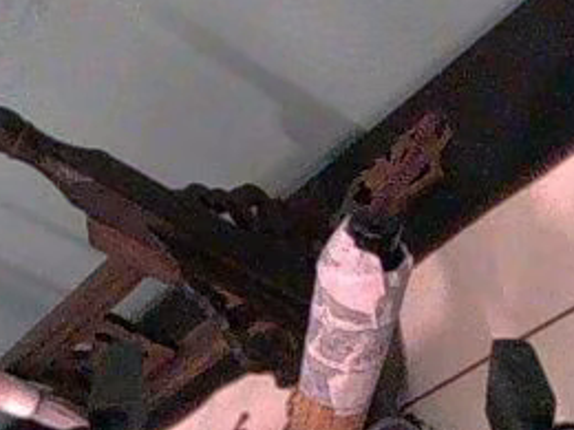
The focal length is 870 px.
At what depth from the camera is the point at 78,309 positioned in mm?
308

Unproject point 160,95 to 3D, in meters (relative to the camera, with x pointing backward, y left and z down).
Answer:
(-0.400, 0.059, -0.056)

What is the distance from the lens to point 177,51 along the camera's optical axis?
382 millimetres

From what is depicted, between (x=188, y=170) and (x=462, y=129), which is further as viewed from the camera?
(x=188, y=170)

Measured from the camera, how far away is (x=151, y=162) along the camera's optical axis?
17.01 inches

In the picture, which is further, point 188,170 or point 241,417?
point 188,170

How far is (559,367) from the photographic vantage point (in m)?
0.268

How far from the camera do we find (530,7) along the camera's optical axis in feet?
1.171

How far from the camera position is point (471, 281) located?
313 mm

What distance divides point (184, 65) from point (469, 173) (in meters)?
0.136

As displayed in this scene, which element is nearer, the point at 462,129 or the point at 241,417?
the point at 462,129

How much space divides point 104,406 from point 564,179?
19.4 centimetres

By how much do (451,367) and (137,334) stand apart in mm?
111

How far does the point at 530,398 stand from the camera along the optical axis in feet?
0.513

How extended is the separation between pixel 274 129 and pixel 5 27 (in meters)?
0.132

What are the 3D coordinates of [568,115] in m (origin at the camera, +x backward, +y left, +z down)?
(-0.313, -0.102, -0.036)

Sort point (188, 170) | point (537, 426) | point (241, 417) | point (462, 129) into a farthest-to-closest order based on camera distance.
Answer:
point (188, 170), point (241, 417), point (462, 129), point (537, 426)

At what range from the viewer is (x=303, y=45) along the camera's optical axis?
1.254 feet

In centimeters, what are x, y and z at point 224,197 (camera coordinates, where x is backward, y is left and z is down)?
(-30.6, 2.2, -0.7)

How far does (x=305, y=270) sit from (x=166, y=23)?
0.434 ft

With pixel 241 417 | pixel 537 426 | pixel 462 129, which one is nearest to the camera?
pixel 537 426

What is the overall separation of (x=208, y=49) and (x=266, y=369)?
16.3 cm

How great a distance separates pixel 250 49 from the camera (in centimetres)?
38.2
